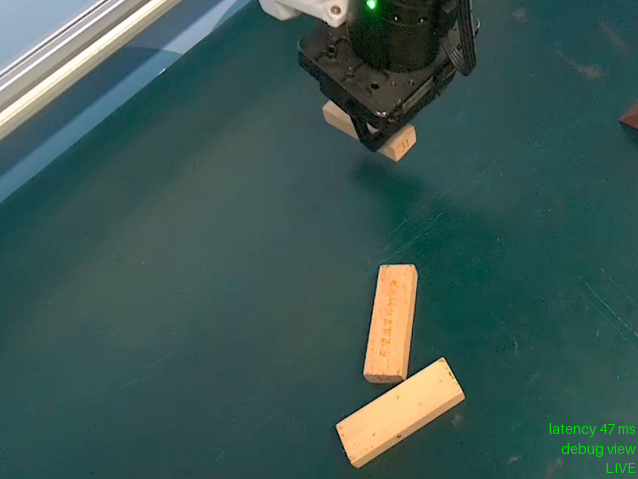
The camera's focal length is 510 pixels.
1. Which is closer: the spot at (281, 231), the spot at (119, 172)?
The spot at (281, 231).
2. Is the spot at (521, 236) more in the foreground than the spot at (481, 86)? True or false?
True.
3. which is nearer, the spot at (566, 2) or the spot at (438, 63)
The spot at (438, 63).
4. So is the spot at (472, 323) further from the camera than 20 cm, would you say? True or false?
True.
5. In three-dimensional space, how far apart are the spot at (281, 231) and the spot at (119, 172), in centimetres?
18.6 cm.
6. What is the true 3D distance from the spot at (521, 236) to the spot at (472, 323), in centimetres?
7.2 cm.
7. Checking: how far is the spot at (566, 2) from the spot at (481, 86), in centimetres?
13.5 cm.
